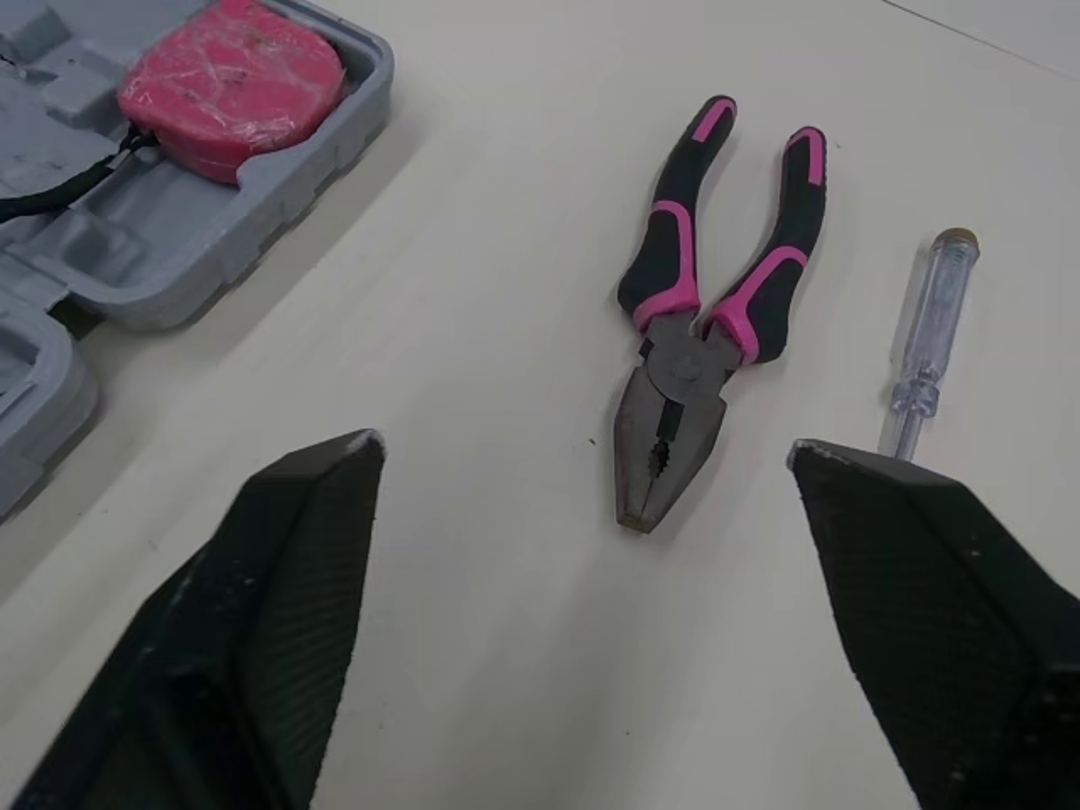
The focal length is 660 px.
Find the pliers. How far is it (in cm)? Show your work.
Position in the image: (669, 417)
Endpoints: (618, 291), (782, 350)
Size in pixels = √((782 - 618)² + (350 - 291)²) = 174 px
Actual size ≈ 5.0 cm
Depth = focal length · actual size / size in pixels = 660 · 5.0 / 174 = 19.0 cm
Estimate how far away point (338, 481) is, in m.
0.08
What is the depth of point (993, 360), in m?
0.21
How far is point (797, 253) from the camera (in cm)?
20.2
